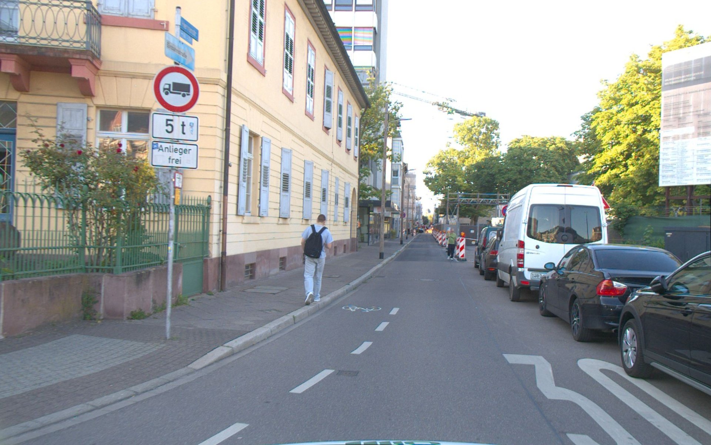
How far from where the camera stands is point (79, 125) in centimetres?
1209

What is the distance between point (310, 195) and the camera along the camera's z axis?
22075 mm

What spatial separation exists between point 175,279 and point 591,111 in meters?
49.9

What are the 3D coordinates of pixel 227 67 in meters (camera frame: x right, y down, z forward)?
(-2.94, -3.15, 13.07)

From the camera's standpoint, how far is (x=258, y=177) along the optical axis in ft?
52.1

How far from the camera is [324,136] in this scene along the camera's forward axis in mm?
25484

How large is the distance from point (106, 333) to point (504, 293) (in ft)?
33.0

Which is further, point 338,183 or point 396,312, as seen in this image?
point 338,183

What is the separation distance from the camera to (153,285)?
9780mm

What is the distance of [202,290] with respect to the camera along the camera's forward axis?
12.3 m

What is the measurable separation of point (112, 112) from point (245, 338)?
7.64 metres

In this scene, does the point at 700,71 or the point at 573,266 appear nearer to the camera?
the point at 573,266

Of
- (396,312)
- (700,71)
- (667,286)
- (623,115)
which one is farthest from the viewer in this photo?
(623,115)

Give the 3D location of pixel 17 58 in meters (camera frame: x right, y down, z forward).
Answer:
(-6.67, -2.95, 11.58)

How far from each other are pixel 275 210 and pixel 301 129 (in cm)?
431

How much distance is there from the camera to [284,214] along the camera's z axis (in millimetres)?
18451

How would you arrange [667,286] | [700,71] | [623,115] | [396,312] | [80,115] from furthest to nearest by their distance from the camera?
[623,115]
[700,71]
[80,115]
[396,312]
[667,286]

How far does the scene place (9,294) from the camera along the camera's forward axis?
7.20 m

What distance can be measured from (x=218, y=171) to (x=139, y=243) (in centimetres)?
353

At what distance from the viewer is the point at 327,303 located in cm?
1243

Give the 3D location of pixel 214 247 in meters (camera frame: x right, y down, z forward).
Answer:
(-3.12, 0.59, 12.71)

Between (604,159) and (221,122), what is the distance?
45.1 metres
